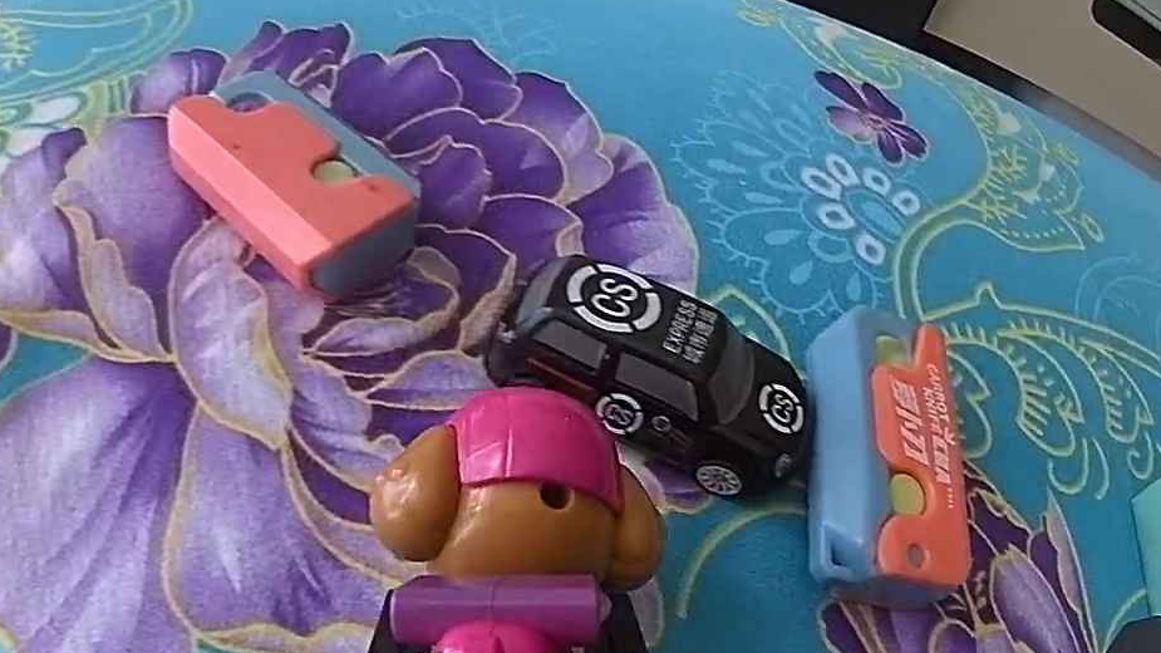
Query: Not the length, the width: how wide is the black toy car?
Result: 3.3 cm.
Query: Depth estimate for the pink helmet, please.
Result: 11.9 cm.
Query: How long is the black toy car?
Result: 6.8 cm.
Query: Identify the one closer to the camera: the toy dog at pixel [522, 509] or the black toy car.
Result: The toy dog.
